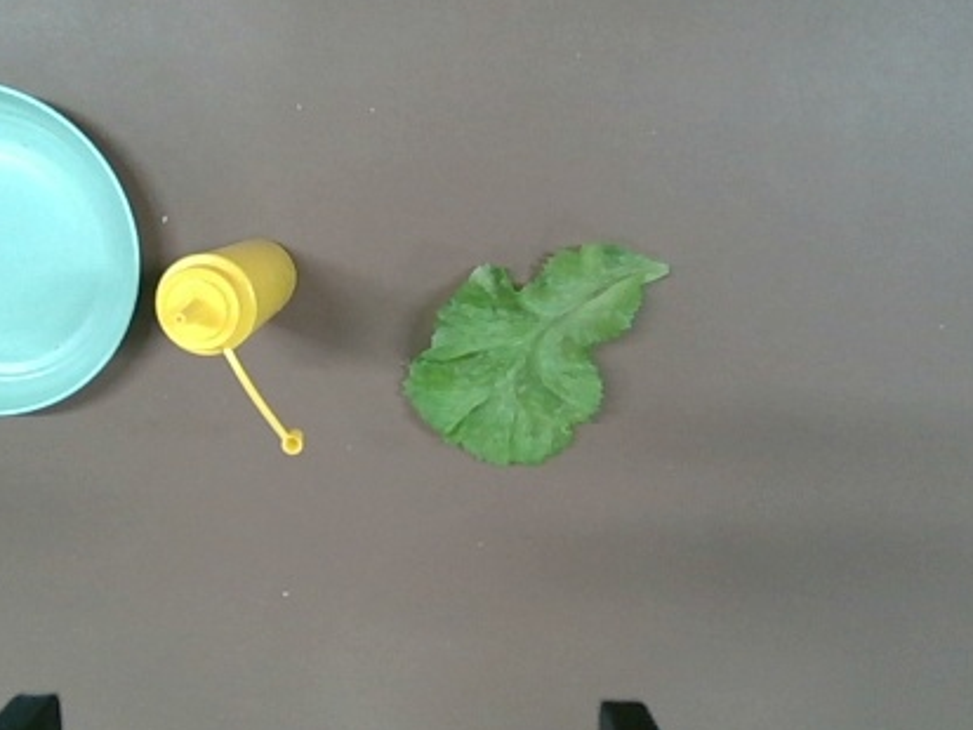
Q1. If the green lettuce leaf rolls and bumps the yellow squeeze bottle at [222, 293], does the yellow squeeze bottle at [222, 293] get pushed left or right as the camera sees it?
A1. left

Q2. Suppose the image were accidentally flipped left-to-right. On which side of centre would the yellow squeeze bottle at [222, 293] then be, left or right?
A2. right

